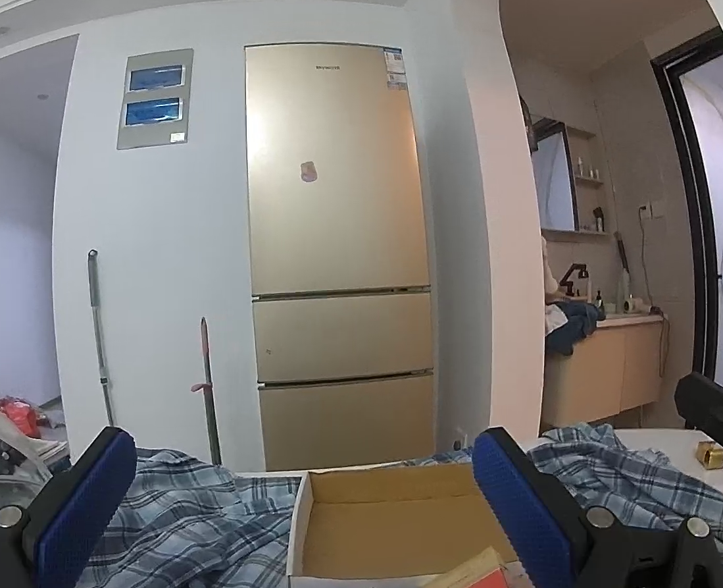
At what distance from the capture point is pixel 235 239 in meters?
1.575

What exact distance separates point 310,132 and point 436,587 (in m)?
1.160

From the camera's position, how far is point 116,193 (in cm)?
145.9

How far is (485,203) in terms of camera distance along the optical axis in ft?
4.392

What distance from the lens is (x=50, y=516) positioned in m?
0.053

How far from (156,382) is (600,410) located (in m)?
1.881

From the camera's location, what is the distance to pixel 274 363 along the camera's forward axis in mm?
1104

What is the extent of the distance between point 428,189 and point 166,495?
1665 mm

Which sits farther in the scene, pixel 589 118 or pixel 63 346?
pixel 589 118

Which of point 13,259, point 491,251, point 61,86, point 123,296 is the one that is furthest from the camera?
point 13,259

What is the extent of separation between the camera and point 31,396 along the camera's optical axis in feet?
8.053

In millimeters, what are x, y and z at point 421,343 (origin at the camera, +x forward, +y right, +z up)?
(1195, 180, -145)

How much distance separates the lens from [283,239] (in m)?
1.113

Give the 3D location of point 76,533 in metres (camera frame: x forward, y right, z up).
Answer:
(0.057, -0.057, -0.050)

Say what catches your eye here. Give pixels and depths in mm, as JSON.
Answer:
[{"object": "rumpled blue-and-white plaid cloth", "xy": [188, 553], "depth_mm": 251}, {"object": "mop handle", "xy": [95, 288], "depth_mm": 1426}, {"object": "gold three-door fridge", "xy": [339, 256], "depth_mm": 1146}, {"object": "shallow open cardboard box", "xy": [392, 526], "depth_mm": 345}]

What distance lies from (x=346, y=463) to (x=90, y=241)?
4.472 feet

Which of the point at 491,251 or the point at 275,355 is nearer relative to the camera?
the point at 275,355

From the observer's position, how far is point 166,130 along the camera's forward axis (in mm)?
1506
